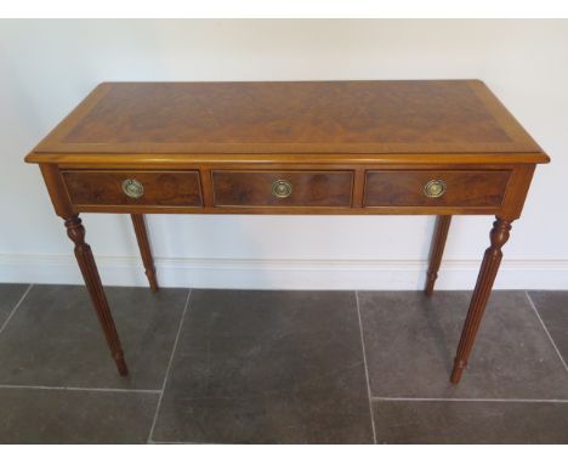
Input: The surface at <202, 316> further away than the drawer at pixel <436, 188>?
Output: yes
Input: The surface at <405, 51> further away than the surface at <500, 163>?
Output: yes
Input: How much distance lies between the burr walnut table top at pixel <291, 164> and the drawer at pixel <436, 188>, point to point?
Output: 0.30 m
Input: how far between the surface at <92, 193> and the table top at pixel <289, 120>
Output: 0.44 m
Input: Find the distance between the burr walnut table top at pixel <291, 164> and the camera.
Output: 1.29 m
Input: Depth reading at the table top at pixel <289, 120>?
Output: 1.39 m
